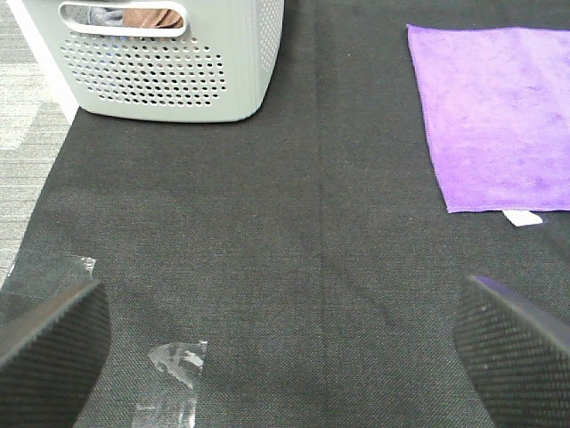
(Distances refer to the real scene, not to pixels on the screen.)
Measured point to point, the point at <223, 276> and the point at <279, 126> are 0.179 m apart.
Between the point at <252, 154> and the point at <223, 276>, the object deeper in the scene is the point at <252, 154>.
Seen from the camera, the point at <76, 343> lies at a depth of 0.102 m.
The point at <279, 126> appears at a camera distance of 0.458 m.
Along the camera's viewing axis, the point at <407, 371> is 0.303 m out.
